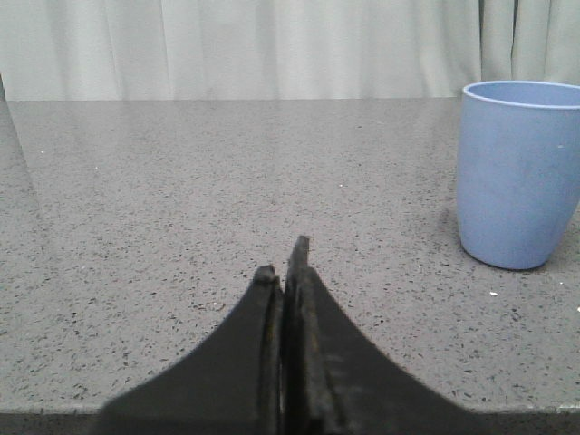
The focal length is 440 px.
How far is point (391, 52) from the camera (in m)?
0.738
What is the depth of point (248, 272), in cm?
28.2
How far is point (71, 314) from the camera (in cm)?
24.7
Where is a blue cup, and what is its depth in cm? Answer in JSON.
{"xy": [518, 159], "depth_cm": 24.2}
